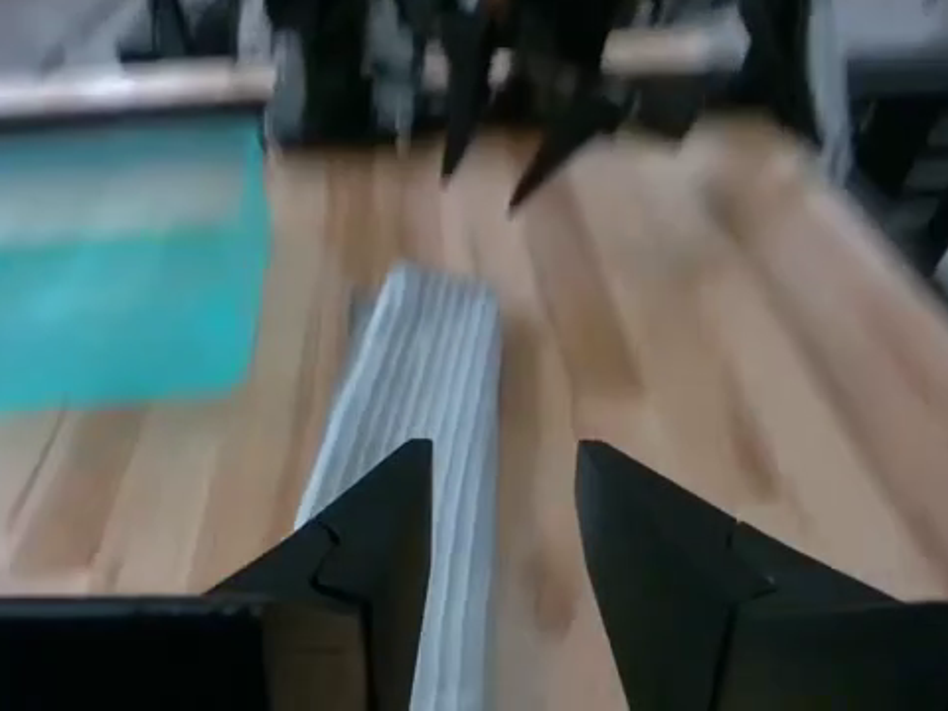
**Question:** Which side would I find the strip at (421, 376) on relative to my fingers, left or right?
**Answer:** left

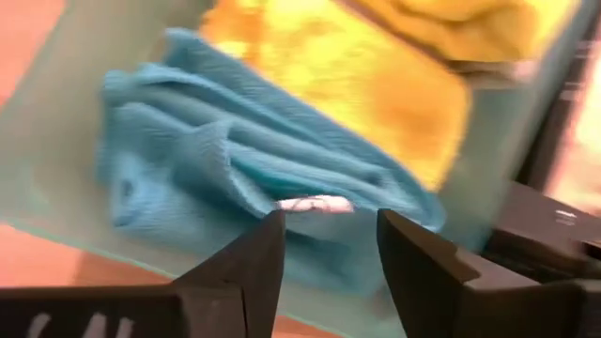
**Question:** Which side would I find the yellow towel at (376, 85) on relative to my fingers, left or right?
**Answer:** right

